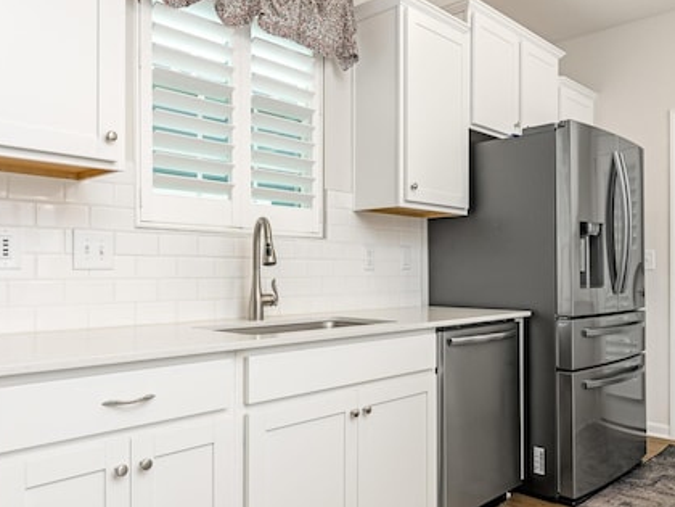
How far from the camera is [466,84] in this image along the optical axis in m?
3.18

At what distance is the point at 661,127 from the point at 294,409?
3.48 meters

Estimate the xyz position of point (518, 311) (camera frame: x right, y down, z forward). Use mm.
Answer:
(882, 282, 2949)

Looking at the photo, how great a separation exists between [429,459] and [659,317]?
2.49 metres

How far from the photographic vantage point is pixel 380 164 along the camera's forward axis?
2918 mm

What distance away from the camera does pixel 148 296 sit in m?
2.24

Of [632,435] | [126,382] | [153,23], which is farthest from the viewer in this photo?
[632,435]

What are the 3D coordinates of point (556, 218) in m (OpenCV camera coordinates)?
(1.03, -0.16, 2.84)

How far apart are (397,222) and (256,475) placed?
1.79 m

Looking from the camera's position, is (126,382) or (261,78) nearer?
(126,382)

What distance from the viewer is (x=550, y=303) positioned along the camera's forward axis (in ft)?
9.39

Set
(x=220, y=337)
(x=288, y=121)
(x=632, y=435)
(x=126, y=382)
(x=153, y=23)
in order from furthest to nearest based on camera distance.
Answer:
(x=632, y=435), (x=288, y=121), (x=153, y=23), (x=220, y=337), (x=126, y=382)

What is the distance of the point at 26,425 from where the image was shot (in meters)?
1.35

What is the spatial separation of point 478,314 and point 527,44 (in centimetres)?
178

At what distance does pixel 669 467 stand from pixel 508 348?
1.42 metres

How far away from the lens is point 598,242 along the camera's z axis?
9.91ft

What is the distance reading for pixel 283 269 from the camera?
8.88ft

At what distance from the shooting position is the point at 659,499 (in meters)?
2.85

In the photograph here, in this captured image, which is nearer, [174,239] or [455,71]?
[174,239]

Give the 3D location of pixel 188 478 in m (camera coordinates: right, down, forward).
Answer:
(-0.39, 0.59, 1.63)

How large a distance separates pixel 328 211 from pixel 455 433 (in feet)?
3.78

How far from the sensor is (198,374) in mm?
1671

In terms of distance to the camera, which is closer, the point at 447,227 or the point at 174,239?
the point at 174,239
